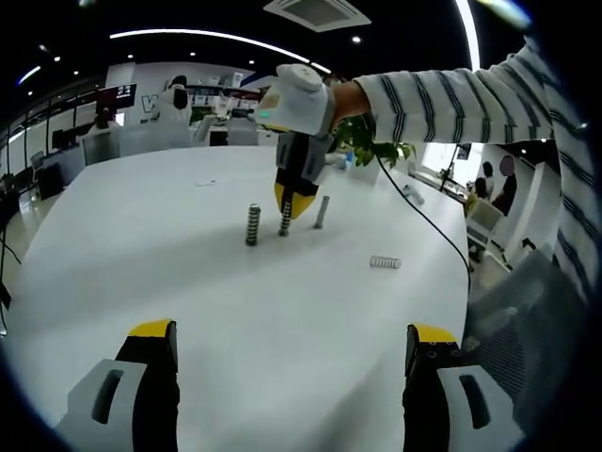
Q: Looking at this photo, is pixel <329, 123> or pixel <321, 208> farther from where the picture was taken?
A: pixel <321, 208>
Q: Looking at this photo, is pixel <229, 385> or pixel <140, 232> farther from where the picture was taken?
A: pixel <140, 232>
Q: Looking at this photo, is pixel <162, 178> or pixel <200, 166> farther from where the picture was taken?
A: pixel <200, 166>
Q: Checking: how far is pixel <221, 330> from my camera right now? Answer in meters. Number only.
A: 0.155
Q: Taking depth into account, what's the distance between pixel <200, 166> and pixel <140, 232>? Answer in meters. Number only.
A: 0.418
